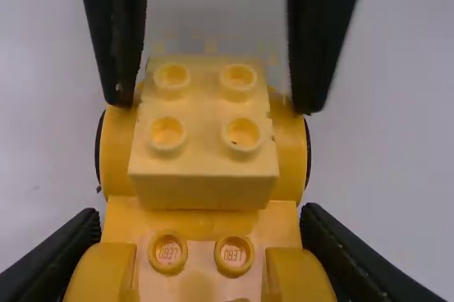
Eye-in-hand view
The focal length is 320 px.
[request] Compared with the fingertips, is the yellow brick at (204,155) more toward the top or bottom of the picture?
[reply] Top
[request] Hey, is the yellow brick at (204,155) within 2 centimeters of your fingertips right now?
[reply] No
